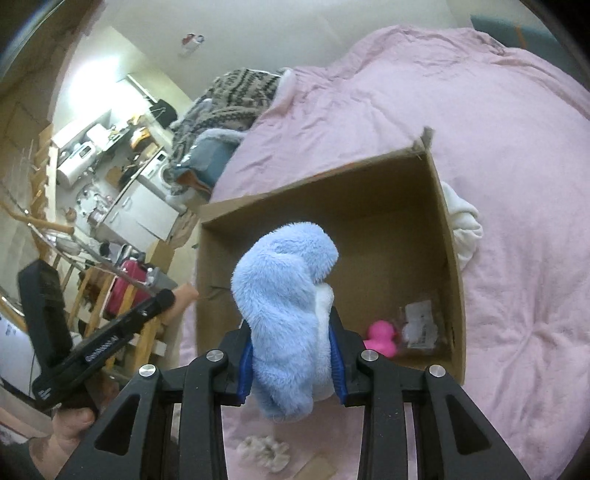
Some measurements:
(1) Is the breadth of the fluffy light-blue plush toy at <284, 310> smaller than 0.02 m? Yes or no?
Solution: no
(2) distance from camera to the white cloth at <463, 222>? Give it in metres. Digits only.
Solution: 0.206
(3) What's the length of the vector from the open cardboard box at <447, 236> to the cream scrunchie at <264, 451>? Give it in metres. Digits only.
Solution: 0.288
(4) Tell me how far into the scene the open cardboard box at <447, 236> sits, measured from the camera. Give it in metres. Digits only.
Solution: 0.134
